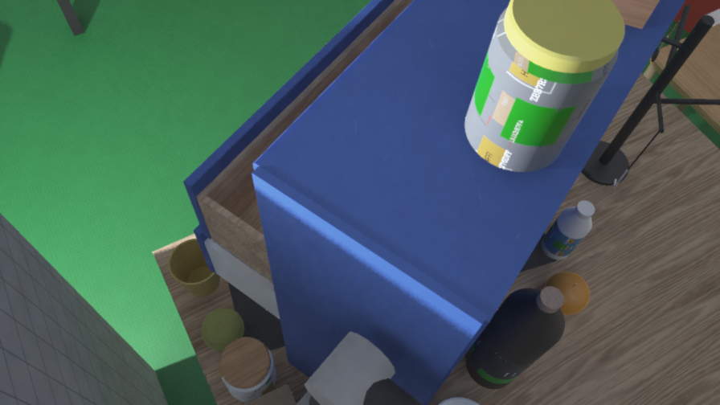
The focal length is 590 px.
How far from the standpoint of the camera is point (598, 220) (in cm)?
115.9

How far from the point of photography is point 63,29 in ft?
7.091

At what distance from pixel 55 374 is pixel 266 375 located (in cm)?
28.4

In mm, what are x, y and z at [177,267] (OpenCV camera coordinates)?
(-312, 112, 1004)

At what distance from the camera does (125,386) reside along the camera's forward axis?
3.650 ft

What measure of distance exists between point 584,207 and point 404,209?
0.627 m

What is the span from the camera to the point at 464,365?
1000 mm

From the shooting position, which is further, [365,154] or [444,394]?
[444,394]

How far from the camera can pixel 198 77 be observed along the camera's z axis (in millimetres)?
2081

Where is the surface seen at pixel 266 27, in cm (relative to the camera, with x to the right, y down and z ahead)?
(-35.5, -66.3, 222.2)

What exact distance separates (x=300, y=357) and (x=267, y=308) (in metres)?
0.097

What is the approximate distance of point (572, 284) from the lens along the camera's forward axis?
100.8 centimetres

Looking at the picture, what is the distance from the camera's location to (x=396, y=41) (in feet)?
1.855

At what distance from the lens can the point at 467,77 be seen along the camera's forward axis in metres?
0.547

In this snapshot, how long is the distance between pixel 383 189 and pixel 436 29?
0.638 feet

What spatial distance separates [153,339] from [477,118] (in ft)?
4.543

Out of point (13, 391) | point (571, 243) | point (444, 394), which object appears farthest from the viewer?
point (571, 243)

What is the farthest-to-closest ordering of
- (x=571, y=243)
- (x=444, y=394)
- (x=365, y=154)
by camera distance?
(x=571, y=243), (x=444, y=394), (x=365, y=154)

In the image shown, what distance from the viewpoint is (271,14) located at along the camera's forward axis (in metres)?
2.258

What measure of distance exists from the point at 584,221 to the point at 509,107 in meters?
0.643

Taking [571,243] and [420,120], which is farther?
[571,243]

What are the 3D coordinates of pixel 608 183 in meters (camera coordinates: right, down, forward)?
(0.506, -0.038, 1.192)
